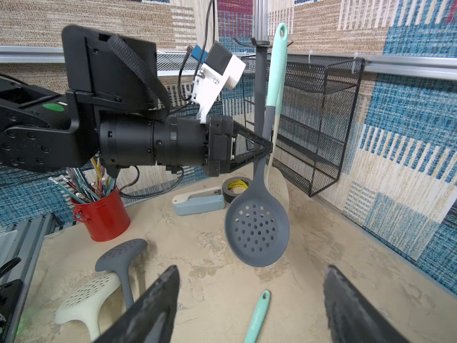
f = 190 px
Determine the axial distance between the fingertips and the loose mint handle near (257, 314).
14.1 cm.

lateral/vertical alignment correction for the loose mint handle near (257, 314)
Right 0.8 cm and down 28.7 cm.

